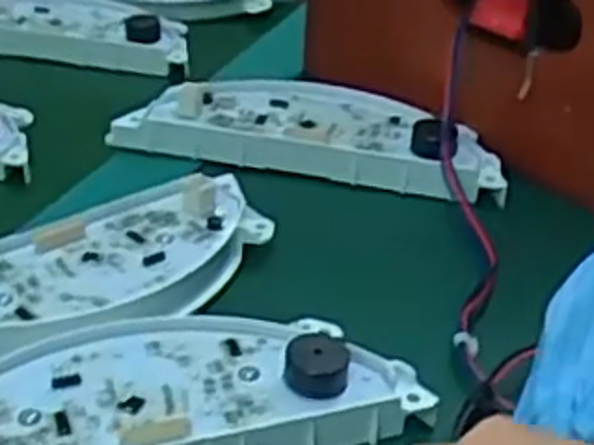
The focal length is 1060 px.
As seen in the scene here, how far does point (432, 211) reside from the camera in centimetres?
48.5

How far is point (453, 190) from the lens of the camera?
18.95 inches

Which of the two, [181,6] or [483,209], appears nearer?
[483,209]

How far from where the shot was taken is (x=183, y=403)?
0.339 metres

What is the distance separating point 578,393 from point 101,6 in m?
0.493

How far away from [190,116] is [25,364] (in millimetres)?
197

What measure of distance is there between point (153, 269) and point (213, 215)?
49 millimetres

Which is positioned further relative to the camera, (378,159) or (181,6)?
(181,6)

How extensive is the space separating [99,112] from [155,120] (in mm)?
167

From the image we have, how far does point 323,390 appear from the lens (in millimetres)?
341

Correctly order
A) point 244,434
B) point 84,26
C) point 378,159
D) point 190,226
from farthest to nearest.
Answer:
1. point 84,26
2. point 378,159
3. point 190,226
4. point 244,434

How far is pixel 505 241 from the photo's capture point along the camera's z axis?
48.6 cm

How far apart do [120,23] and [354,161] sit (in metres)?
0.244

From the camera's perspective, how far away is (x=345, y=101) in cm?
53.5

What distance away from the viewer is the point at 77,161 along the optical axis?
0.712 metres

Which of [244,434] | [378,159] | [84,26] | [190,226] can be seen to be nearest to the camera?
[244,434]

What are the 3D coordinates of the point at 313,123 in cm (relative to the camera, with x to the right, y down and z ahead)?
(0.8, -4.8, 51.8)

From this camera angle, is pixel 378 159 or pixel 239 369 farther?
pixel 378 159

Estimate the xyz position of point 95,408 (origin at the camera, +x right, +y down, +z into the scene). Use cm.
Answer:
(-6.4, 5.9, 33.2)

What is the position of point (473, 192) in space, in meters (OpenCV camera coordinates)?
(0.079, -0.013, 0.482)

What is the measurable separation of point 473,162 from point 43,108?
317mm

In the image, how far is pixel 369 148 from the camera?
497 mm

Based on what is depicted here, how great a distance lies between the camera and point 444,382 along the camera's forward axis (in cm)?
35.5
